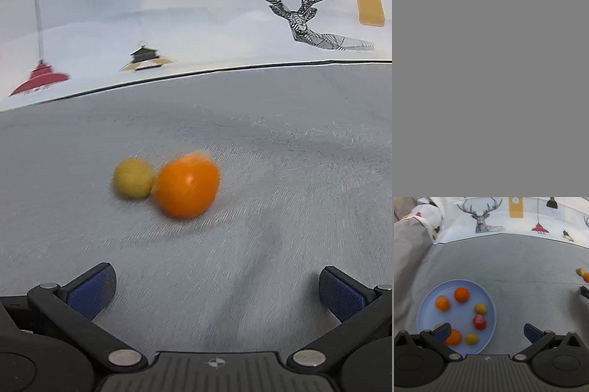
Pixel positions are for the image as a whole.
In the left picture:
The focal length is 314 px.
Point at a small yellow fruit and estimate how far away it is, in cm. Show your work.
Position in the image: (133, 178)
Endpoints: (126, 199), (139, 159)
Size in the image = sqrt((139 - 126)^2 + (199 - 159)^2) = 42 px
True size ≈ 2.6 cm
Distance from the camera = focal length * true size / size in the image = 314 * 2.6 / 42 = 19.4 cm
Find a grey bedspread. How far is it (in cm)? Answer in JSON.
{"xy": [347, 173], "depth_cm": 19.7}
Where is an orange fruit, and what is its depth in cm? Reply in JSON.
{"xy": [187, 185], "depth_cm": 16.4}
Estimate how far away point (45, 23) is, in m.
0.321
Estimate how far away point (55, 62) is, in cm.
33.4
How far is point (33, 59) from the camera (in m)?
0.329
